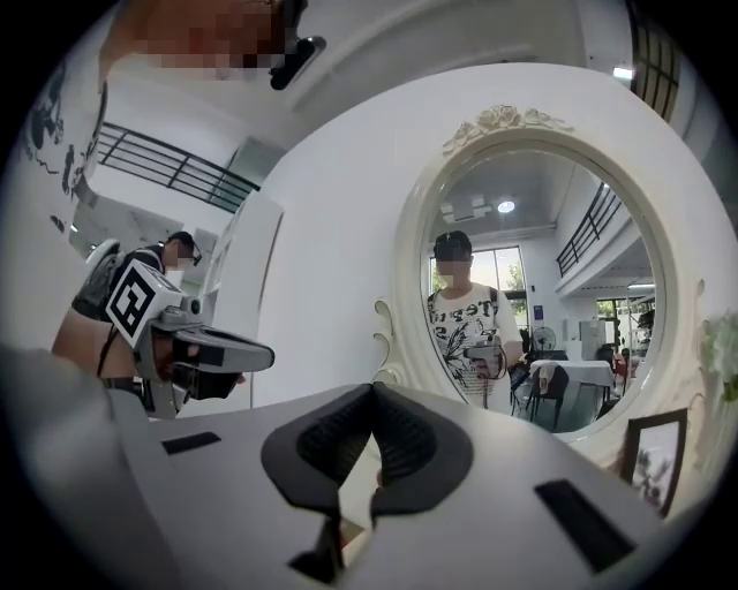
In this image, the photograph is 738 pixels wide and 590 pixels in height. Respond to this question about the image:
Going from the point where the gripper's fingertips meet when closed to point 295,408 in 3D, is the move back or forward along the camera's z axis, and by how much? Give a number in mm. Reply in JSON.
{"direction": "back", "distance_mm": 35}

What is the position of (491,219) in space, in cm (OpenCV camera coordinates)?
(25.3, -16.1, 31.1)

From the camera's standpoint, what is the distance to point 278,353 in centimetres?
71.3

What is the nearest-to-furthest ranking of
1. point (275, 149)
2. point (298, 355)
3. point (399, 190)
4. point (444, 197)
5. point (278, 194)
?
point (444, 197) < point (399, 190) < point (298, 355) < point (278, 194) < point (275, 149)

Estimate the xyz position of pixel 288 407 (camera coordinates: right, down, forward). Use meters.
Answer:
(-0.041, 0.055, 0.072)

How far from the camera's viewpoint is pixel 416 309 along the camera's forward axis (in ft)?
0.962

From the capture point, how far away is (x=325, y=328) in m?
0.532

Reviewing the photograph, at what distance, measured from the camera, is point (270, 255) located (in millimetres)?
1068

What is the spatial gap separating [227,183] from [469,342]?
4.285 metres

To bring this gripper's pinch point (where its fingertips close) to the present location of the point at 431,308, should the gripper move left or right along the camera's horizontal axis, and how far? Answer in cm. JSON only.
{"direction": "right", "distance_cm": 11.4}

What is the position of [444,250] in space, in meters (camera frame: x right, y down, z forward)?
(0.145, -0.090, 0.330)

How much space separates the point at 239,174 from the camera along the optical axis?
8.500ft

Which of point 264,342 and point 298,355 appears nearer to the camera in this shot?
point 298,355

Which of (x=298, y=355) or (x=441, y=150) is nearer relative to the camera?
(x=441, y=150)

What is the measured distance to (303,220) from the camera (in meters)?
0.838

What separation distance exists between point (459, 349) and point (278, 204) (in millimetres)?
1412

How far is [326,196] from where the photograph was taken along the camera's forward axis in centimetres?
74.0

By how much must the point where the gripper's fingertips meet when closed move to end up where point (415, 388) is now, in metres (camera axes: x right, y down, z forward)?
(0.078, 0.101, 0.156)

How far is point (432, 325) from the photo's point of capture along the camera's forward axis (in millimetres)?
294

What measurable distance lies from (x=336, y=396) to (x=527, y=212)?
0.457m

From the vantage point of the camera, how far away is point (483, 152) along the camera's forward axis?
0.973ft

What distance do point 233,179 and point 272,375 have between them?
12.891ft

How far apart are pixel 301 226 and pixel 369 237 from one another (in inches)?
21.05

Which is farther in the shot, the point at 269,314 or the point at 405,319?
the point at 269,314

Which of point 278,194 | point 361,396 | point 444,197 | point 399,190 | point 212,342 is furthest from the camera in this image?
point 278,194

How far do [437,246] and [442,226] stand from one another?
4.8 centimetres

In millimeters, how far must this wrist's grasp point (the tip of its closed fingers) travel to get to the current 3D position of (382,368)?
226
